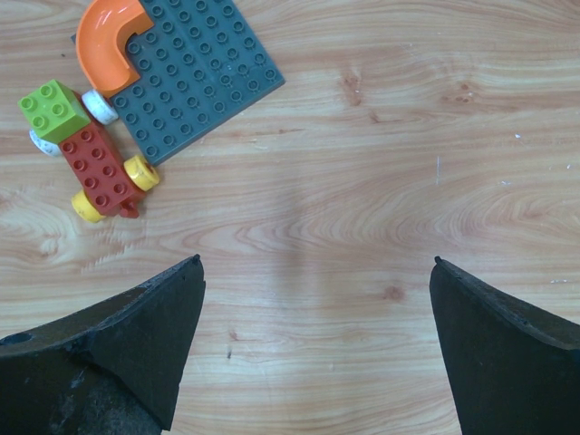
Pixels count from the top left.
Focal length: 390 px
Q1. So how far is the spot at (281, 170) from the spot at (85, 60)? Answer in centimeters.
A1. 17.1 centimeters

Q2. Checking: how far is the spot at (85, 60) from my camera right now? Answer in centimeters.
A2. 31.1 centimeters

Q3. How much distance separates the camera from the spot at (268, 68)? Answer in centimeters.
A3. 31.7 centimeters

